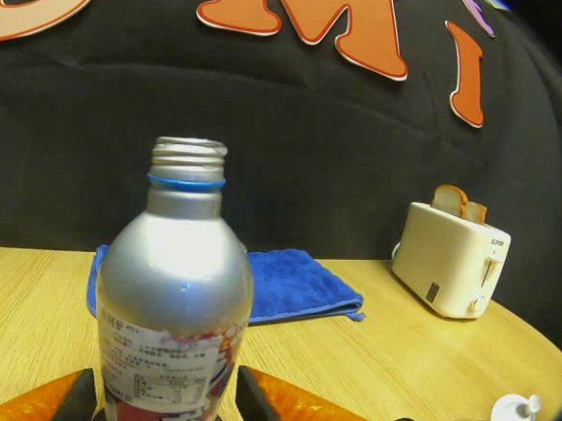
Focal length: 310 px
Tell me how far into the scene the point at (x=186, y=393) sits, measured from the camera. (in m) Reply in plain English.
Answer:
Its depth is about 0.082 m.
Give me the range from the camera to the point at (x=9, y=165). (in m) Reply in plain English.
Answer:
It's roughly 0.262 m from the lens.
ok so the point at (x=194, y=204) and the point at (x=354, y=298), which one is further away from the camera in this shot
Reply in plain English.
Answer:
It would be the point at (x=354, y=298).
Distance from camera to the point at (x=145, y=138): does it exceed 0.2 m? Reply YES or NO.
Answer:
YES
Find the depth of the point at (x=292, y=259). (in m) Reply in plain English.
Answer:
About 0.431 m.
Determine whether the point at (x=109, y=151) is located at a distance greater than 0.2 m from the camera. Reply YES or NO.
Answer:
YES
How far from the point at (x=186, y=393) is the point at (x=354, y=298)? (in m) Reply in plain English.
Answer:
I'd say 0.307 m.
I need the actual distance from the point at (x=9, y=165) to the point at (x=145, y=138), not the on-screen one. (in m) Reply in plain English.
Answer:
Just about 0.183 m.
